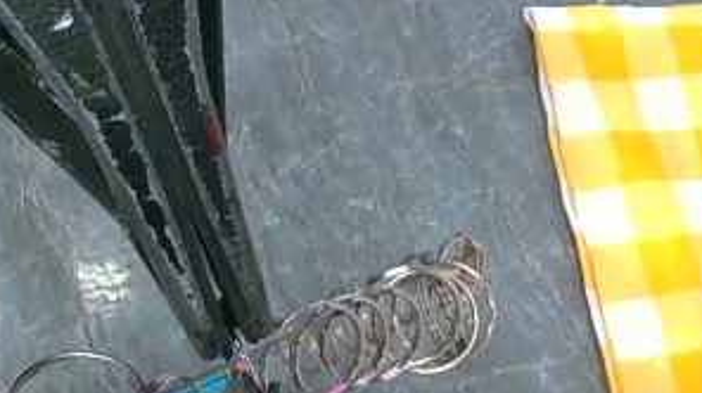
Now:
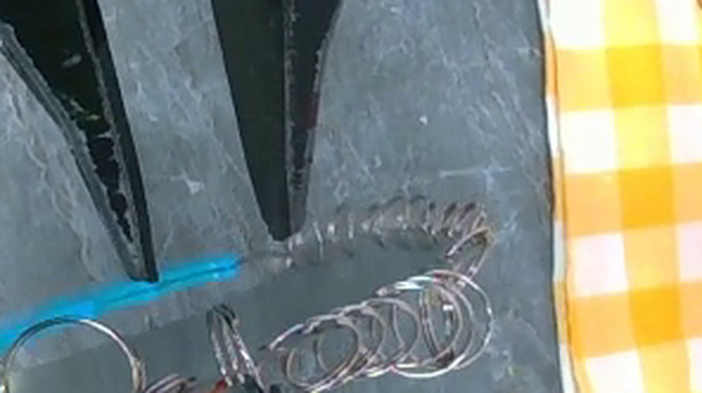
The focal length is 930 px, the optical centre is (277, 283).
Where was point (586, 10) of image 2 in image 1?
[612, 208]
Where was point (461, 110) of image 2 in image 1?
[505, 310]
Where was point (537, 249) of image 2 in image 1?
out of view
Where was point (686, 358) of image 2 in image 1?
out of view
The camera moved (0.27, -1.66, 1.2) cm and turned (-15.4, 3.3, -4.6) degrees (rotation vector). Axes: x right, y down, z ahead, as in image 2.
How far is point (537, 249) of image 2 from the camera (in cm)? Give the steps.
Match in image 1: out of view, so can't triangulate
Depth by eye ≈ 38.0 cm
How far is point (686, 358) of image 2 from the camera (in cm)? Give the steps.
Match in image 1: out of view, so can't triangulate
Depth by eye ≈ 39.2 cm
